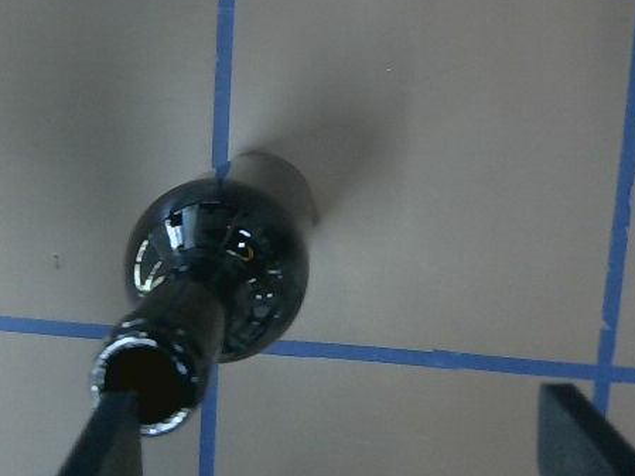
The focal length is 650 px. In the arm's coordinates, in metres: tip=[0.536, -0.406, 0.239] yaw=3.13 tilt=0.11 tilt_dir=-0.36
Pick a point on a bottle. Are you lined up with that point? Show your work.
Bottle: pixel (215, 253)
Spot straight below the gripper: (347, 234)
Offset right in the image ~ -0.044 m
Offset up in the image ~ 0.022 m (measured in the arm's xy plane; from this camera angle, the point appears below the landing spot)
Image right, in the arm's axes = (cos(yaw), sin(yaw)) = (cos(3.13), sin(3.13)) = (-1.000, 0.012)
Image up, in the arm's axes = (-sin(yaw), cos(yaw)) = (-0.012, -1.000)
Move = offset right * image right + offset up * image up = -0.044 * (-1.000, 0.012) + 0.022 * (-0.012, -1.000) = (0.044, -0.023) m
Target = tip + move = (0.536, -0.406) + (0.044, -0.023) = (0.580, -0.429) m
Length of the move = sqrt(0.044**2 + (-0.023)**2) = 0.050 m
Lined up (within 0.02 m)? 0.050 >= 0.02, so no
